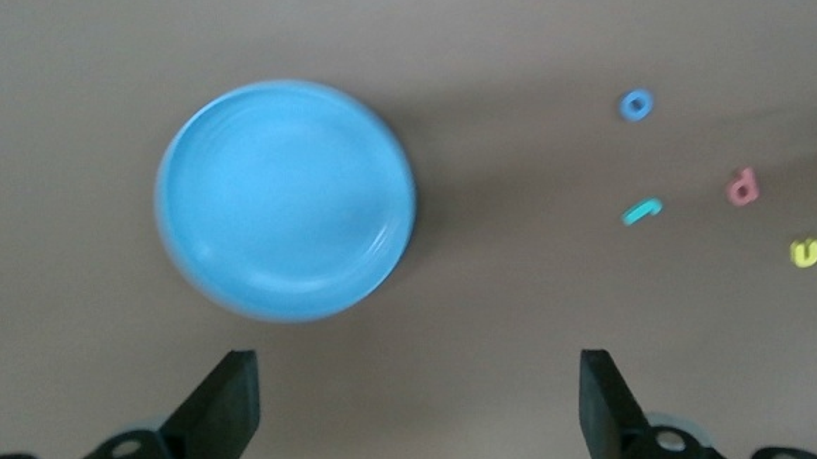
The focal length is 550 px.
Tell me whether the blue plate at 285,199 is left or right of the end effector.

left

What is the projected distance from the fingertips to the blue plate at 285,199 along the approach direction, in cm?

about 28.7 centimetres

